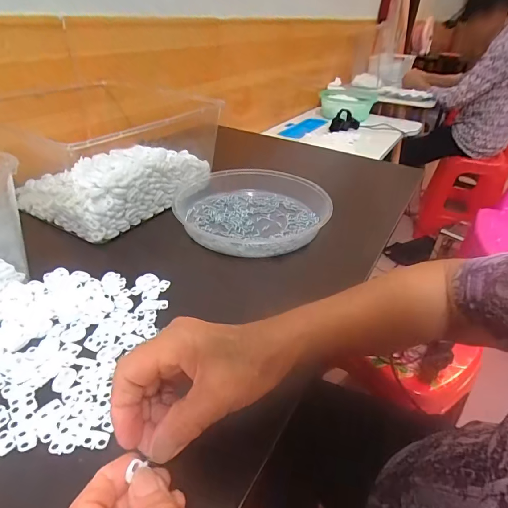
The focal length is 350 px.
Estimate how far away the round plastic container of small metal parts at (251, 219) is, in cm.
55.0
